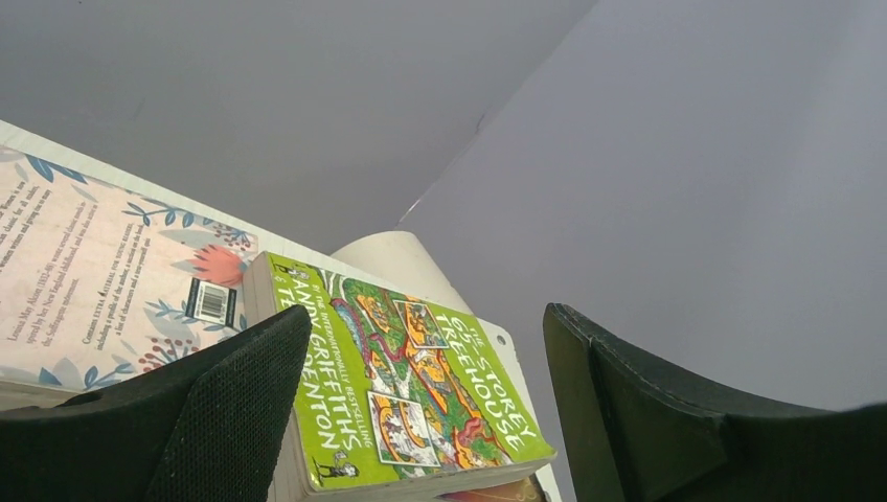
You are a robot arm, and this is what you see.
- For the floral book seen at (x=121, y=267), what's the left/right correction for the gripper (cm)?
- 14.6 cm left
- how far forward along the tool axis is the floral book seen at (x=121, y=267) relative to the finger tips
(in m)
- 0.052 m
